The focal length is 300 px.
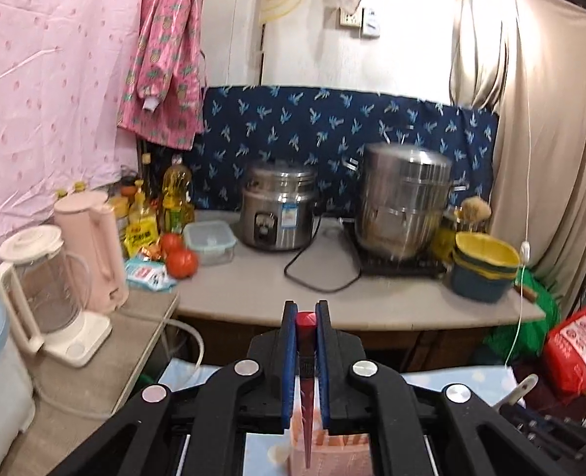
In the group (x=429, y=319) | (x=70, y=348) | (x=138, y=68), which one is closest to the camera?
(x=70, y=348)

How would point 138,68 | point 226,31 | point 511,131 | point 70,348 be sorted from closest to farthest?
point 70,348
point 138,68
point 511,131
point 226,31

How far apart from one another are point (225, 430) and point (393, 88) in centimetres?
129.8

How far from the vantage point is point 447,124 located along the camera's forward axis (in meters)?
1.013

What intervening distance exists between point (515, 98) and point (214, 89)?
1.122 m

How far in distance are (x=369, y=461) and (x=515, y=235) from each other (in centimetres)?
112.5

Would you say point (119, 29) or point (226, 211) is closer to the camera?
point (119, 29)

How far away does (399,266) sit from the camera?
857 millimetres

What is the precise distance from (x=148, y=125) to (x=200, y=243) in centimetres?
48.9

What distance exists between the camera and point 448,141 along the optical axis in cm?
102.9

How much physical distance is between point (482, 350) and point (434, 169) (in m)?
0.681

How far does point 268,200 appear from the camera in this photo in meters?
0.879

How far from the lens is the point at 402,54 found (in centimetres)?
102.3

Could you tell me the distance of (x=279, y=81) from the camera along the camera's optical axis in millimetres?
1091

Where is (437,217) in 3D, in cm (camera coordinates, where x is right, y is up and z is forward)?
(43.0, 5.8, 82.5)

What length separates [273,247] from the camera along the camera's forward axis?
0.934 m

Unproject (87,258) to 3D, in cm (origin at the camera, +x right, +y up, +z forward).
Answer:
(-41.2, -4.3, 50.3)

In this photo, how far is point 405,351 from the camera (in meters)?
0.911

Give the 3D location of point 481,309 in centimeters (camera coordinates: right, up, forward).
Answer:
(53.5, -20.8, 72.5)

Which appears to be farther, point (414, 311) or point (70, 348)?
point (414, 311)

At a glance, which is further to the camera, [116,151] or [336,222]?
[336,222]

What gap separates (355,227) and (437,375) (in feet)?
1.723

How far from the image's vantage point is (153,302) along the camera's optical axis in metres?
0.629
